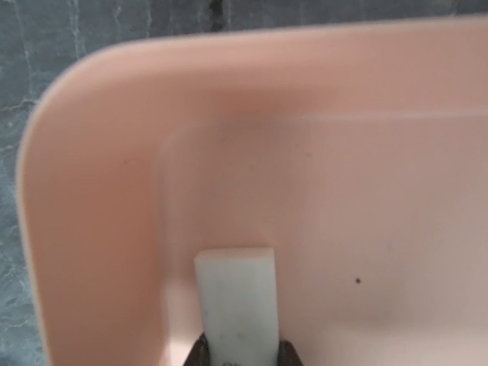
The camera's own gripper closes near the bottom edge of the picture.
1. How far is the white eraser @ (237, 312) from my fingertips?
About 2.2 centimetres.
